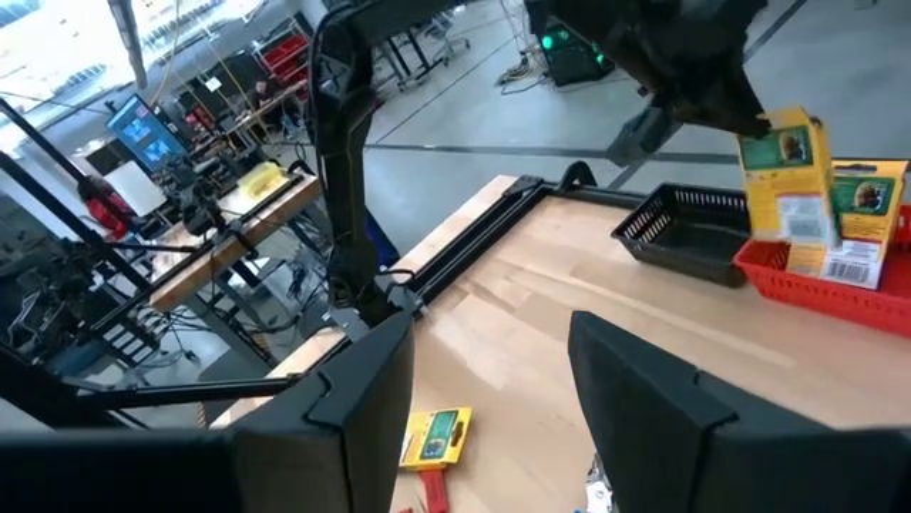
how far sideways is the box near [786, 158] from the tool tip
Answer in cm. Something like 26.6 cm to the right.
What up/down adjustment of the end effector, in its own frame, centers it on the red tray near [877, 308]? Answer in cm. Shift 11.7 cm down.
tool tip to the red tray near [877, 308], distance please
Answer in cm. I'd put it at 42.5 cm.
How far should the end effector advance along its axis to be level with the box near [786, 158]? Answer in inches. 11.4 in from the fingertips.
